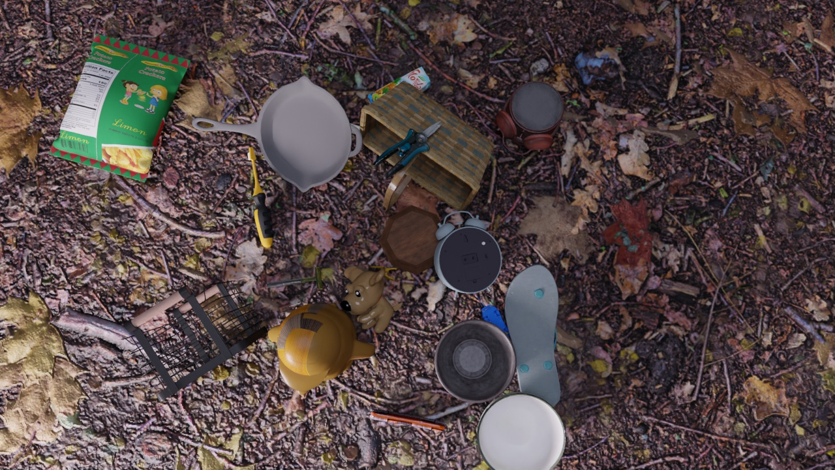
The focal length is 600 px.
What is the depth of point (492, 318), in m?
1.113
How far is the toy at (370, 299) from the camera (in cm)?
109.9
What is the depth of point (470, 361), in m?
1.056
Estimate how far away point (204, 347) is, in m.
0.954
